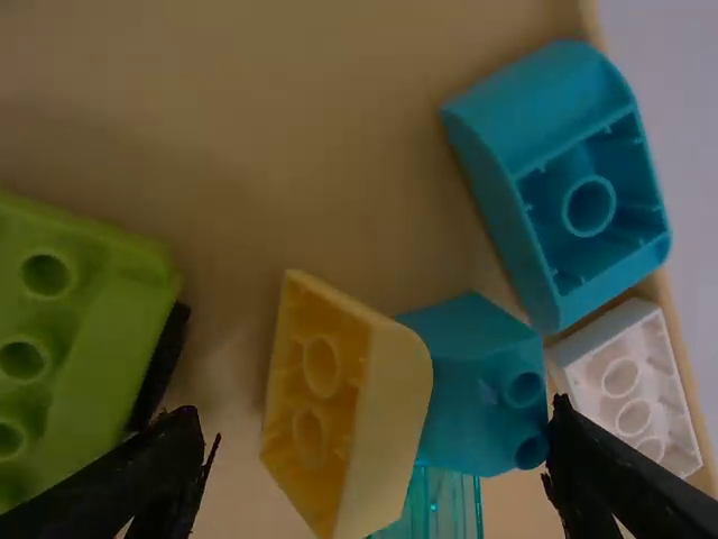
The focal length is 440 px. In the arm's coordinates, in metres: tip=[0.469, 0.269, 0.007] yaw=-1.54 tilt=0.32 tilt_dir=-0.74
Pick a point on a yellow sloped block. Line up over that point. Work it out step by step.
Yellow sloped block: at (348, 414)
Where the gripper would land: (370, 432)
Gap right in the picture ≈ -0.006 m
Gap up in the picture ≈ 0.011 m
Picture right, in the arm's axes = (cos(yaw), sin(yaw)) = (cos(-1.54), sin(-1.54)) = (0.031, -1.000)
Picture up, in the arm's axes = (-sin(yaw), cos(yaw)) = (1.000, 0.031)
Move = gap right × picture right + gap up × picture up = -0.006 × (0.031, -1.000) + 0.011 × (1.000, 0.031) = (0.011, 0.006) m
New position = tip + move = (0.469, 0.269) + (0.011, 0.006) = (0.480, 0.275) m
Length of the move = √(0.011² + 0.006²) = 0.013 m
Lined up before moving (within 0.02 m)? 0.013 < 0.02, so yes
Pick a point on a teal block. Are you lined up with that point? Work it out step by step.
Teal block: at (482, 386)
Where the gripper would land: (370, 432)
Gap right in the picture ≈ 0.022 m
Gap up in the picture ≈ 0.012 m
Picture right, in the arm's axes = (cos(yaw), sin(yaw)) = (cos(-1.54), sin(-1.54)) = (0.031, -1.000)
Picture up, in the arm's axes = (-sin(yaw), cos(yaw)) = (1.000, 0.031)
Move = gap right × picture right + gap up × picture up = 0.022 × (0.031, -1.000) + 0.012 × (1.000, 0.031) = (0.013, -0.022) m
New position = tip + move = (0.469, 0.269) + (0.013, -0.022) = (0.482, 0.247) m
Length of the move = √(0.013² + (-0.022)²) = 0.026 m
Lined up (within 0.02 m)? 0.026 ≥ 0.02, so no
